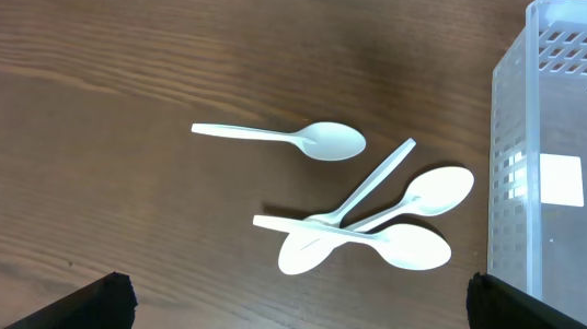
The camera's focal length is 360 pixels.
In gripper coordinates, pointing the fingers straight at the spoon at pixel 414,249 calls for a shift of 10.2cm right and 12.6cm down.
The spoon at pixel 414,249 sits 23.6cm from the gripper's fingertips.
